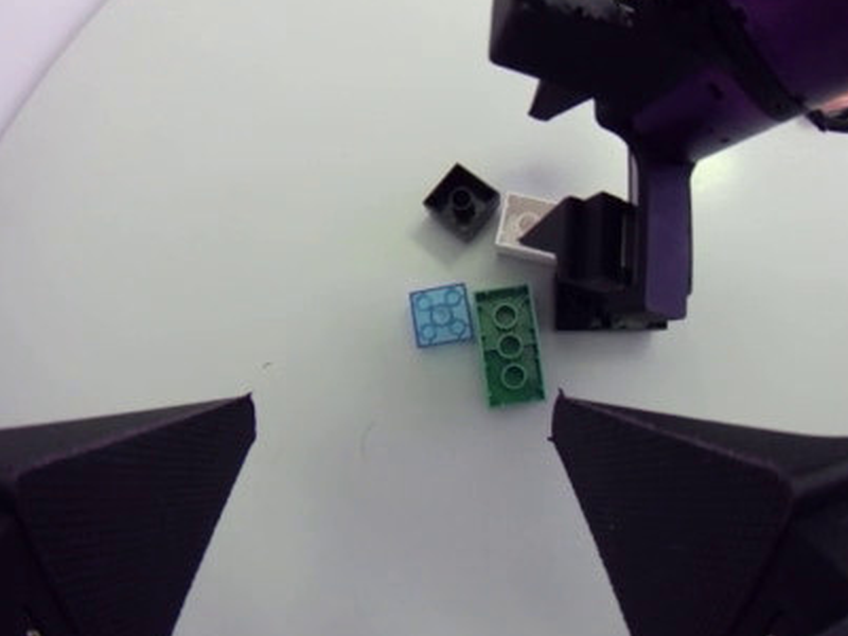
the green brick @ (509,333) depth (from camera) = 24.6 centimetres
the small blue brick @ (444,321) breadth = 3.0 centimetres
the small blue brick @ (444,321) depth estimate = 25.9 centimetres
